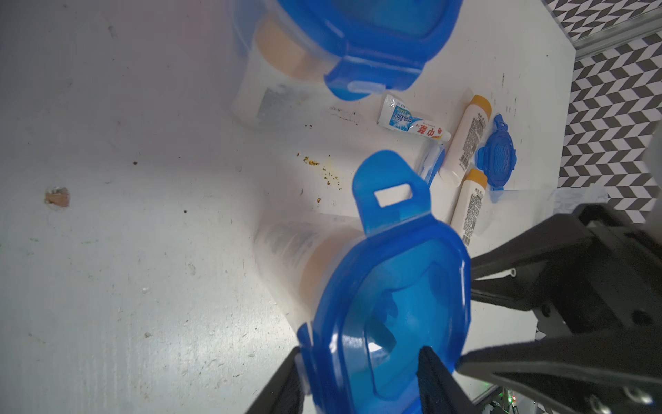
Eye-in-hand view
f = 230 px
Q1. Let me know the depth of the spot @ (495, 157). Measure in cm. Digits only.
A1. 36.9

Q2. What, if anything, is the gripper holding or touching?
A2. The gripper appears to be holding a translucent container with a blue lid.

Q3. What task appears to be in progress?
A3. The gripper appears to be handling a lidded container, possibly to move it or to open or close it.

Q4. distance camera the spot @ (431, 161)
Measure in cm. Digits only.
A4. 28.7

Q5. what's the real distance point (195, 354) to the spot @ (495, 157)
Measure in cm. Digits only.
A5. 44.2

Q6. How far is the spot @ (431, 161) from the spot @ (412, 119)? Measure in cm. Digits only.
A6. 5.6

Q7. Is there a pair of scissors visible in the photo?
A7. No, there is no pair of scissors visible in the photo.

